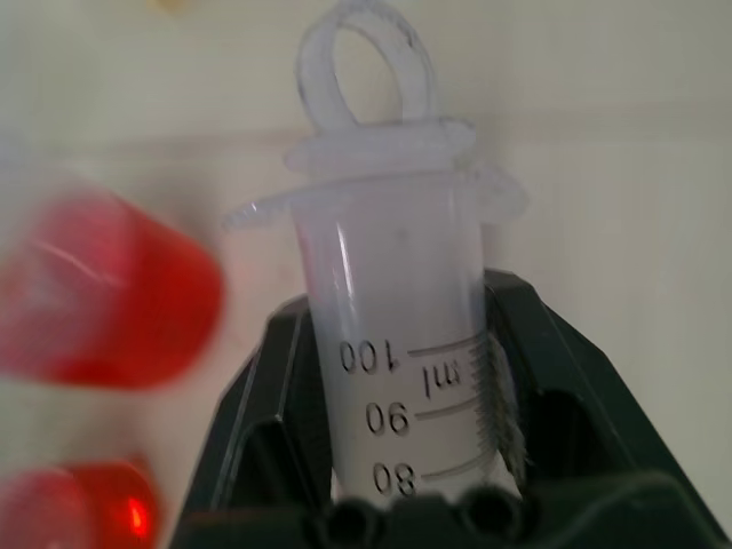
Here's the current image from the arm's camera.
Prompt: Give me the depth of the point at (342, 366). Answer in a sentence.
Response: It's roughly 7.6 centimetres from the lens.

Prompt: At what distance from the camera does the point at (379, 176) appear? Tell me briefly.
Response: Close to 7.3 centimetres.

Prompt: Guess how far the point at (535, 358) is from the lens. Answer in a sentence.
Response: That's 6.4 centimetres.

Prompt: At what distance from the camera does the point at (319, 455) appear? Tell me briefly.
Response: Looks like 7.0 centimetres.

Prompt: Judging from the image, how far is the point at (291, 341) from the point at (535, 358)? Tell me briefly.
Response: Best guess: 3.8 centimetres.

